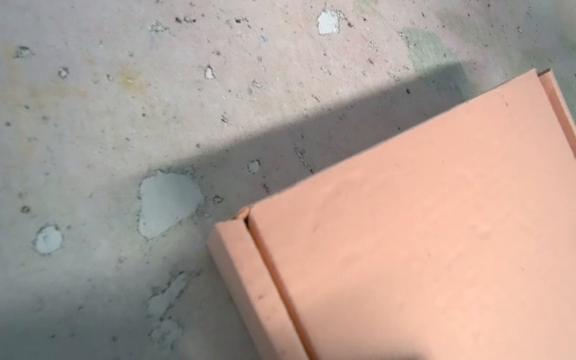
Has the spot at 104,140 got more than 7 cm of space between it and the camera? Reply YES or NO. YES.
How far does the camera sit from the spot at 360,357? Maybe 8.6 cm.
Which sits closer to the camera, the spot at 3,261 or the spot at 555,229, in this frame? The spot at 3,261 is closest.
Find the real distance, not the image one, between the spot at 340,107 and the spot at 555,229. approx 9.8 cm
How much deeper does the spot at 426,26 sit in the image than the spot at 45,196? It's 7.5 cm deeper.
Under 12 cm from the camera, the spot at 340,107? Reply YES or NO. NO.
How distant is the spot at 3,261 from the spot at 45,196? That's roughly 1.8 cm.
